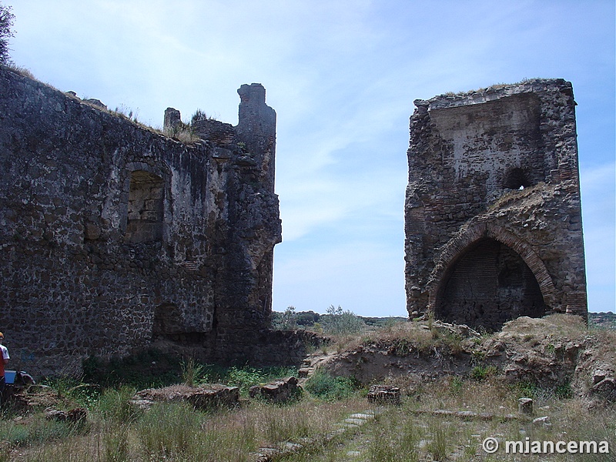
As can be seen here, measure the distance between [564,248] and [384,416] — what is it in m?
7.85

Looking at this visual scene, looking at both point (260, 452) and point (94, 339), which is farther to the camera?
point (94, 339)

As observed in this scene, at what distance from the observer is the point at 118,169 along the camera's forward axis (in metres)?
12.8

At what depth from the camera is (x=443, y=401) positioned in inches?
380

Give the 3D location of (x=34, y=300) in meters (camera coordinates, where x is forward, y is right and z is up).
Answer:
(10.66, -5.01, -1.28)

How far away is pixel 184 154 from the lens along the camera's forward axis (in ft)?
48.6

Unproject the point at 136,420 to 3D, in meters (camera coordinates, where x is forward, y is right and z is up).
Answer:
(7.25, -2.14, -2.37)

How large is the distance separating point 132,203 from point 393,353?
733 cm

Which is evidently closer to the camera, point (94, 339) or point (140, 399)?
point (140, 399)

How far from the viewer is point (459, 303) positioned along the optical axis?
52.1 ft

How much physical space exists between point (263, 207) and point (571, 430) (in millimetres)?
10760

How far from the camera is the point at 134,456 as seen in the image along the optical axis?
227 inches

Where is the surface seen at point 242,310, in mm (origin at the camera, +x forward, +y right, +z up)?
(15336, -1735, -2100)

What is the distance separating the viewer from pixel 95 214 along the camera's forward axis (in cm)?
1211

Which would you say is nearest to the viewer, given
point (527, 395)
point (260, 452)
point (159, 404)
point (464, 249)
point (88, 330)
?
point (260, 452)

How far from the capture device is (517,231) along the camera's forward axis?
1448 centimetres

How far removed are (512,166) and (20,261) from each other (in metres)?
12.1

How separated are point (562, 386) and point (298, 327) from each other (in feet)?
26.0

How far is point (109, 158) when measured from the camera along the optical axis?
12.5 metres

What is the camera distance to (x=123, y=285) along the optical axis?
41.7ft

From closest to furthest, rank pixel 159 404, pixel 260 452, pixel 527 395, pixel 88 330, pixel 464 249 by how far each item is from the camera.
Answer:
pixel 260 452 < pixel 159 404 < pixel 527 395 < pixel 88 330 < pixel 464 249

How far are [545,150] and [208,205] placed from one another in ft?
29.4
